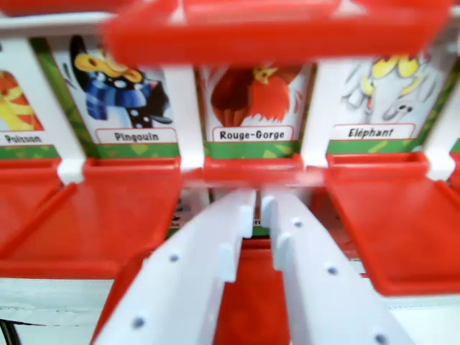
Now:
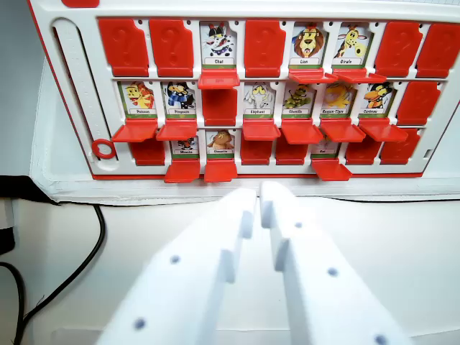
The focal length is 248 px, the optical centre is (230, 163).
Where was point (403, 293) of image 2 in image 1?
out of view
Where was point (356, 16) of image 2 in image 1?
out of view
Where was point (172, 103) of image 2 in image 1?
[101, 114]
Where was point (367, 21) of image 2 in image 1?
out of view
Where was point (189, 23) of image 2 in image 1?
out of view
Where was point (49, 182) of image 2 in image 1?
out of view
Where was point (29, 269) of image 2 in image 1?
out of view
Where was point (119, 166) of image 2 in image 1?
hidden
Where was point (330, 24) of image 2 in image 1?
out of view
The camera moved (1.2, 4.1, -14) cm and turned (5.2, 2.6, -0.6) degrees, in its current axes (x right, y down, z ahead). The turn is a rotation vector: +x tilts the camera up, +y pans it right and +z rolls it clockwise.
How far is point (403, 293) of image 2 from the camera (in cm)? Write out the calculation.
Match in image 1: out of view, so can't triangulate
Depth by eye ≈ 23.7 cm
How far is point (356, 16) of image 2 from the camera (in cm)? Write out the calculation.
Match in image 1: out of view, so can't triangulate
Depth by eye ≈ 16.6 cm
